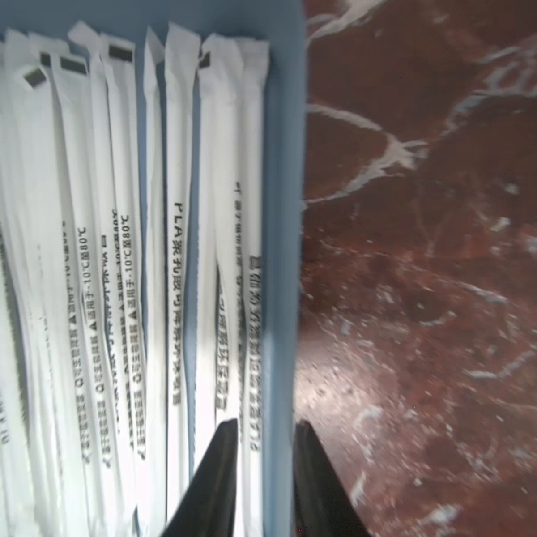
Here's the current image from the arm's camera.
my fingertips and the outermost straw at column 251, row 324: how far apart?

0.057 meters

